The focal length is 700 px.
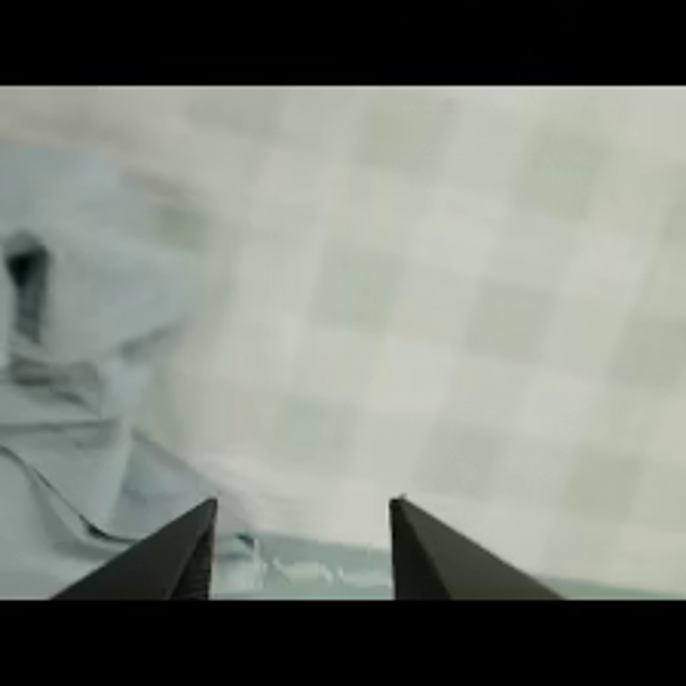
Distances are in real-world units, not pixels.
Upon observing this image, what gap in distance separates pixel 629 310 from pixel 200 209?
0.22m

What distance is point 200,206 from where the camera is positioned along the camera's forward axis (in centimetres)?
32.3

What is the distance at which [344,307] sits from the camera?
0.34 metres

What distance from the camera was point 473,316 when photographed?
0.35 m

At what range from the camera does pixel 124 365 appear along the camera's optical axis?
0.34 metres

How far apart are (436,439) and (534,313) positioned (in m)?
0.08

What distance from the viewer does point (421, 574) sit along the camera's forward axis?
0.16 meters

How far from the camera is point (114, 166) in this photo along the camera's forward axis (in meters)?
0.32

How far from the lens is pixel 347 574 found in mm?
392

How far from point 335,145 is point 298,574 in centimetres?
22.6

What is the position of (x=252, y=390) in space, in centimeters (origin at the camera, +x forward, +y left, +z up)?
(35.3, 2.3, -0.5)

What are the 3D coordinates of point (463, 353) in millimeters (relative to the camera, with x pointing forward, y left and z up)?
(355, -84, 14)

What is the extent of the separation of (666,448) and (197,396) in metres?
0.25

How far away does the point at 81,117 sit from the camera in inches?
12.15

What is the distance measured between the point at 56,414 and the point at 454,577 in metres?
0.25

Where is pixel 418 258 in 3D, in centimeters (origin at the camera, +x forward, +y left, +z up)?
(34.1, -5.8, 6.0)

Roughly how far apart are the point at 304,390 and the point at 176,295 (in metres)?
0.08

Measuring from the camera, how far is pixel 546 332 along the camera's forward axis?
1.162ft
